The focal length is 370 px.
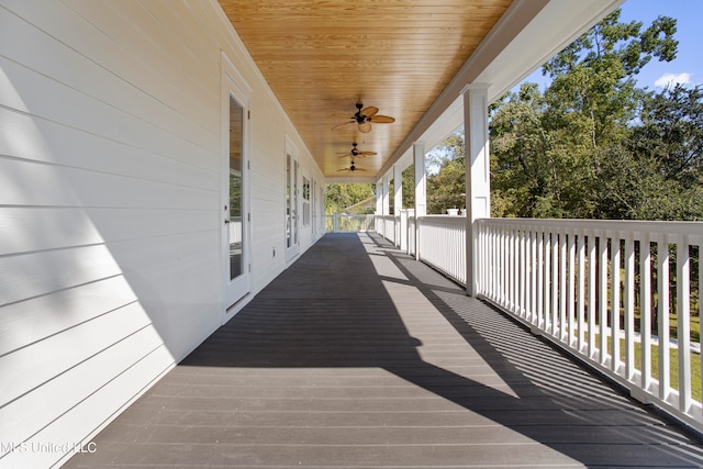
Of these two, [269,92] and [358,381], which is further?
[269,92]

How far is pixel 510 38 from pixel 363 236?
12.6 meters

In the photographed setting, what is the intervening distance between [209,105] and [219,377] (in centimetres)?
202

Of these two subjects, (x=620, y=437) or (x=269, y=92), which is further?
(x=269, y=92)

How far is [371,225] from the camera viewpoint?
19781mm

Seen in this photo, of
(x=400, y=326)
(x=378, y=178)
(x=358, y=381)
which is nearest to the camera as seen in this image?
(x=358, y=381)

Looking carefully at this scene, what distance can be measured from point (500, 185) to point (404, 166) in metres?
12.1

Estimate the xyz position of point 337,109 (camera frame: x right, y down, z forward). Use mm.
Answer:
(-221, -2012, 5938)

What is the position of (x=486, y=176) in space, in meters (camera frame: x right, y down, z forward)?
(1.56, -0.68, 4.30)

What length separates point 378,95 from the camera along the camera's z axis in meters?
5.18

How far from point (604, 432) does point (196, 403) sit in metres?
1.92

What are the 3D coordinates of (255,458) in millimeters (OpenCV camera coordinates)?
(-382, 890, 1469)

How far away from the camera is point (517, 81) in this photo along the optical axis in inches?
166

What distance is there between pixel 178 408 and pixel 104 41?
1.76 m

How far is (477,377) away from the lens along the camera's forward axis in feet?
7.12

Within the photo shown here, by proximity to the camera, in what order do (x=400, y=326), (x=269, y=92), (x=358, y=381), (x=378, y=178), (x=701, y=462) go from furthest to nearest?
(x=378, y=178) → (x=269, y=92) → (x=400, y=326) → (x=358, y=381) → (x=701, y=462)

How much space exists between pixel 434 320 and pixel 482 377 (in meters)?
1.17

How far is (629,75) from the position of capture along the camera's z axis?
1909 cm

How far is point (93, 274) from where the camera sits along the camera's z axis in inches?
63.1

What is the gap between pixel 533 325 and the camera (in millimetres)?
2947

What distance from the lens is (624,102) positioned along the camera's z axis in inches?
730

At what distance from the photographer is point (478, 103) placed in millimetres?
4254

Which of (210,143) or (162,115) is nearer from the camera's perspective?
(162,115)
